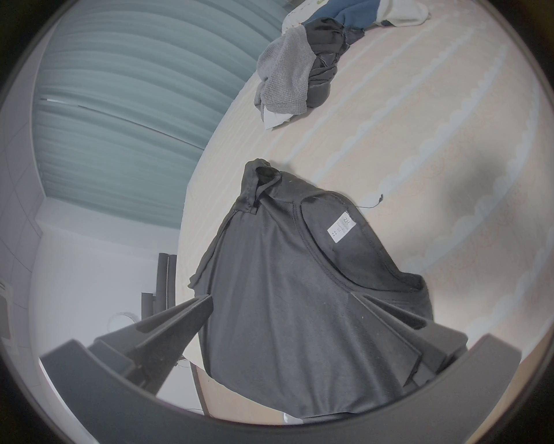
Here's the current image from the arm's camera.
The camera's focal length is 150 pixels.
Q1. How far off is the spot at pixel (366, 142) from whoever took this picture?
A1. The depth is 150 millimetres.

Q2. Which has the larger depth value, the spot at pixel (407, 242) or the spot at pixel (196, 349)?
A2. The spot at pixel (196, 349), I'd say.

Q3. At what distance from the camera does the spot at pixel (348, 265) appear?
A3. 142 millimetres or so.

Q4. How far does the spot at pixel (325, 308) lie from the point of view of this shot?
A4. Roughly 146 millimetres from the viewpoint.

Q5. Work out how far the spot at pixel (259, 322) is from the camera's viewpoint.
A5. Roughly 210 millimetres.

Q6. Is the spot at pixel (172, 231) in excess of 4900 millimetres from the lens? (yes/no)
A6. no

